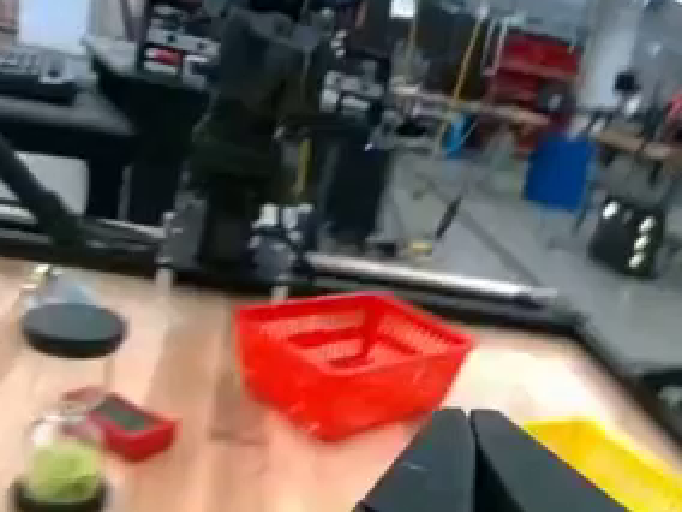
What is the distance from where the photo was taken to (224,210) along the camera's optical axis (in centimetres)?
74.1

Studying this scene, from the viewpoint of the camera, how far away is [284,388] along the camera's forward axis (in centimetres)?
52.5

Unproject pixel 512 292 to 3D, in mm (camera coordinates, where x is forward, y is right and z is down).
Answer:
(882, 197, 42)

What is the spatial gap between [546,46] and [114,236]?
4.658 m

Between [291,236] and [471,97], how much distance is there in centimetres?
456.0

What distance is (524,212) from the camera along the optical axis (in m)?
5.461

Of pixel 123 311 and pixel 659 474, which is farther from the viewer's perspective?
pixel 123 311

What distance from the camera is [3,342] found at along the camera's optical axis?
55.9 cm

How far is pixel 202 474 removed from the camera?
44.4cm

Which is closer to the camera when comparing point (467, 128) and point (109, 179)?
point (109, 179)

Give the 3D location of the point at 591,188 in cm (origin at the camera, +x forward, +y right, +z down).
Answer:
(518.6, 169.2, -44.9)

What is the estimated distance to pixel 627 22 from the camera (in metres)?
4.810

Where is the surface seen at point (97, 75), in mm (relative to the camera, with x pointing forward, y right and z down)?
(1304, -388, -287)

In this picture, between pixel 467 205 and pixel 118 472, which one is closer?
pixel 118 472

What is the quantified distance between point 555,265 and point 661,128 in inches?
43.47

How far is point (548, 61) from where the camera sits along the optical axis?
4.997m

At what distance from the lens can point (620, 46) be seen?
4.858m

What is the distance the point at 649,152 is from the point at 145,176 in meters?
4.428

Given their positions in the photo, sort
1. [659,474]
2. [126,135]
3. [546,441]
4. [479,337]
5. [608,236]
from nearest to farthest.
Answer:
[659,474], [546,441], [479,337], [126,135], [608,236]

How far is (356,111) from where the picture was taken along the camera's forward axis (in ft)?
2.008

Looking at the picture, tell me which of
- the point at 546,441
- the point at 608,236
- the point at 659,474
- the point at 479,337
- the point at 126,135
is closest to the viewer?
the point at 659,474

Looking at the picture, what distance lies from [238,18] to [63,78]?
0.763 metres

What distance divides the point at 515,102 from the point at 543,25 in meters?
0.500
